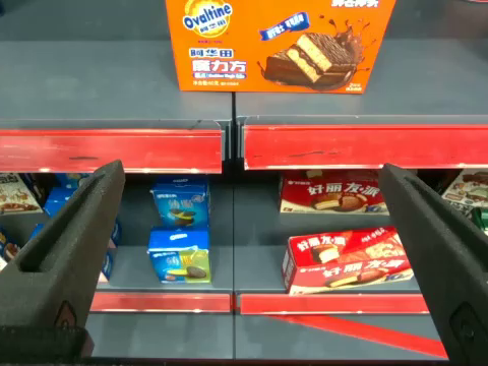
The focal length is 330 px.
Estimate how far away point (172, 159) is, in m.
0.305
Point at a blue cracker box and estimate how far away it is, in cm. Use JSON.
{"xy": [178, 245], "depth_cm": 53.5}
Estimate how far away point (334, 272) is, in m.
0.555
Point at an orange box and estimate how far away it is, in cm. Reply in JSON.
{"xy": [294, 46], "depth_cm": 28.5}
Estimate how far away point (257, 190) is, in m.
0.739
